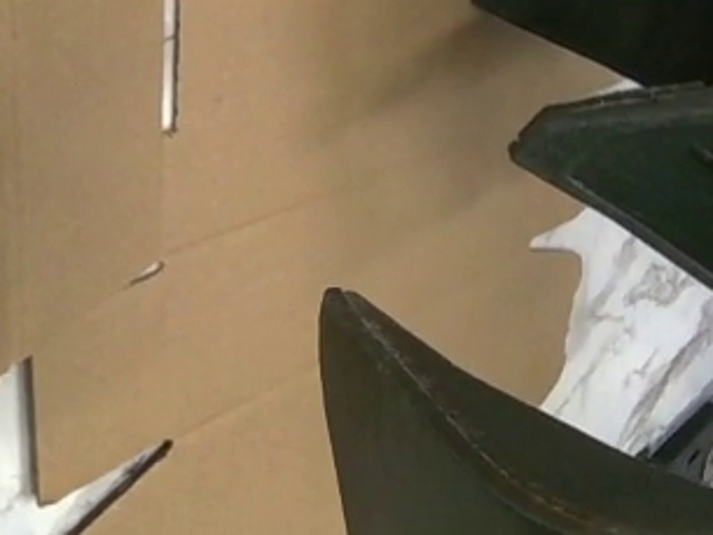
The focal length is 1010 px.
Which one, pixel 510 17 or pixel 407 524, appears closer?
pixel 407 524

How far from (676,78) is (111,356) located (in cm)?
18.6

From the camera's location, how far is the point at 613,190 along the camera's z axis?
0.243 metres

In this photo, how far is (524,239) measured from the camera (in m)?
0.375

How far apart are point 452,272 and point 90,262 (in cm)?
15.8

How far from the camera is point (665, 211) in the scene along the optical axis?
0.805 feet

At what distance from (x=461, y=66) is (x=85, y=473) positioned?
0.518 feet

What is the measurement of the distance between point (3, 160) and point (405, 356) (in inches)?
3.73

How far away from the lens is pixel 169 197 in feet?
0.723

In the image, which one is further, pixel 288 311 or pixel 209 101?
pixel 288 311

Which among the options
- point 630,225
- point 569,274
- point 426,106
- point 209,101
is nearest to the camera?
point 209,101

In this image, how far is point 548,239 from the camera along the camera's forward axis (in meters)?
0.396

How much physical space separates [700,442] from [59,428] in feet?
1.640

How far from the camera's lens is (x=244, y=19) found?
220 millimetres

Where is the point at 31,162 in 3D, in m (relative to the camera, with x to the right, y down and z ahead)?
(-0.061, -0.020, 0.184)

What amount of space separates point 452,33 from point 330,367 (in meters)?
0.169

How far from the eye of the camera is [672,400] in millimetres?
597

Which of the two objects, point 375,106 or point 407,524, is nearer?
point 407,524

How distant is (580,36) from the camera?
0.986 feet

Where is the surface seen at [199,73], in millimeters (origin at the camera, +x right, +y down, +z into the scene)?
(-34, -42, 215)

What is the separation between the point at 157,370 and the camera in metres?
0.238

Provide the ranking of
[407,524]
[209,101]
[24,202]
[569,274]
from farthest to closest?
[569,274], [209,101], [24,202], [407,524]

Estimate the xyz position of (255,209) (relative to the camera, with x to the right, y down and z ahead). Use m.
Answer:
(-0.025, -0.014, 0.247)
